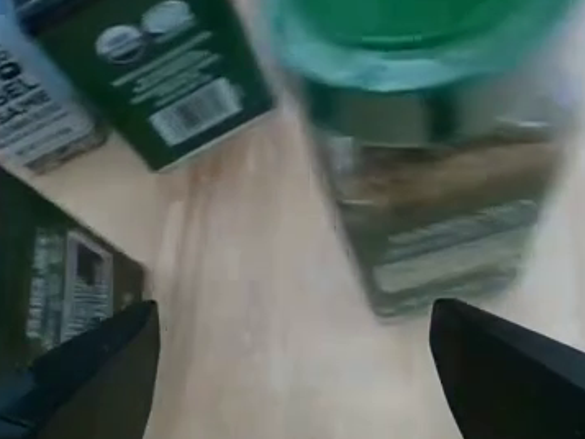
Query: In the wrist view, how should the gripper be shifted to sit in line with the jar @ (415,22)? A rough figure will do. Tell me briefly.
Result: Shift 15mm right and 59mm up.
Query: With respect to the gripper, is the green tin @ (123,4) located on the left or on the right? Tell me briefly.
Result: Left.
Query: Homework: in the wrist camera image, how far above or below the gripper axis is the green tin @ (123,4)? A rough figure will do. Tell me briefly.
Result: 66mm up in the wrist view.
